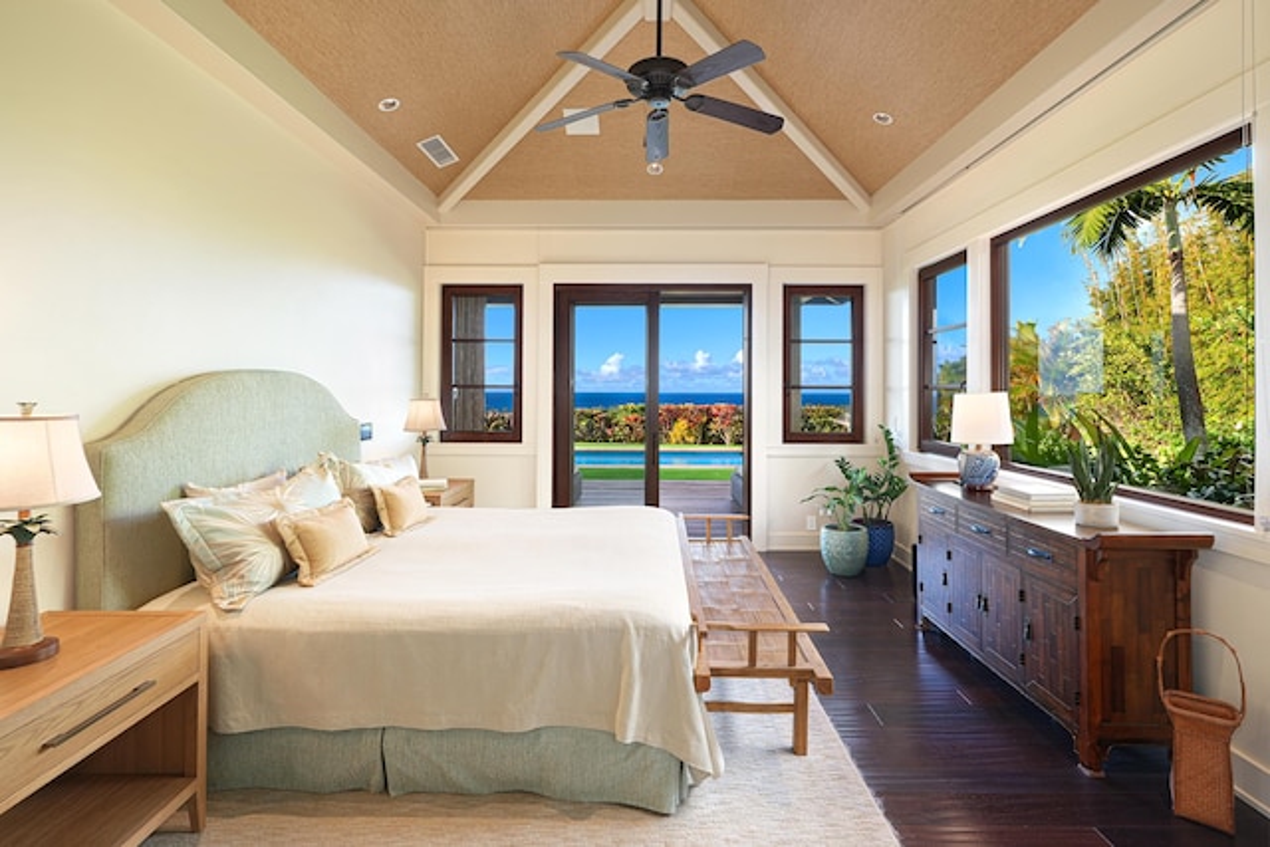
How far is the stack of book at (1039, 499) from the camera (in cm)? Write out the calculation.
Opposite edges: (993, 497), (1076, 499)
Physical span: about 36.7 cm
Apparent span = sqrt((1076 - 993)^2 + (499 - 497)^2) = 83 px
Focal length: about 640 px
Depth = focal length * physical span / apparent span = 640 * 36.7 / 83 = 283.0 cm
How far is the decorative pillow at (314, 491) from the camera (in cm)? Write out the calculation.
Opposite edges: (279, 502), (337, 480)
Physical span: about 28.7 cm
Apparent span = sqrt((337 - 279)^2 + (502 - 480)^2) = 62 px
Depth = focal length * physical span / apparent span = 640 * 28.7 / 62 = 296.3 cm
